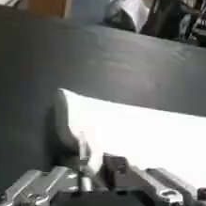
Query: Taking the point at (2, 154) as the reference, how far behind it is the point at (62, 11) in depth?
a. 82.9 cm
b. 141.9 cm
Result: a
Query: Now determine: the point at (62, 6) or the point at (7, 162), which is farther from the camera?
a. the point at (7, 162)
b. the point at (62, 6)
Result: b
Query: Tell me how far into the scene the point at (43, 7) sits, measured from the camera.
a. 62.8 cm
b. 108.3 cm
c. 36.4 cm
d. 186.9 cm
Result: b
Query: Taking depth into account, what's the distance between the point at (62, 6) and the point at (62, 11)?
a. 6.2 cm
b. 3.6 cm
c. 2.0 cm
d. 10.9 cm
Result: c
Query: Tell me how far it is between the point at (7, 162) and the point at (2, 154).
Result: 0.8 cm
